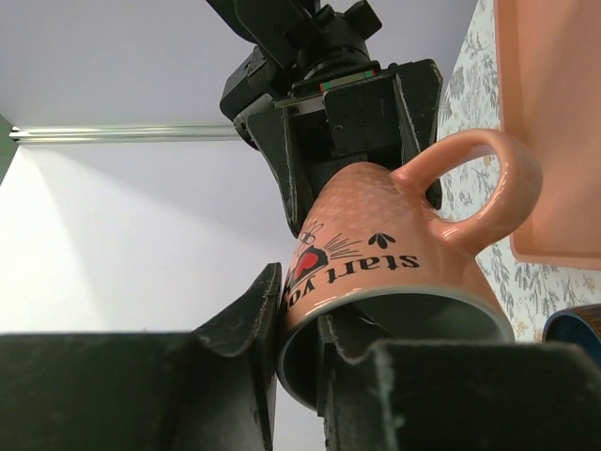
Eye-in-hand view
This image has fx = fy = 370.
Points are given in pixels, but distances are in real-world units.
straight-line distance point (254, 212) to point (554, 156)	50.2 cm
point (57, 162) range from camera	79.3 cm
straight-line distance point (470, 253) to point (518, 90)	37.0 cm
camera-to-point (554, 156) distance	33.8 cm
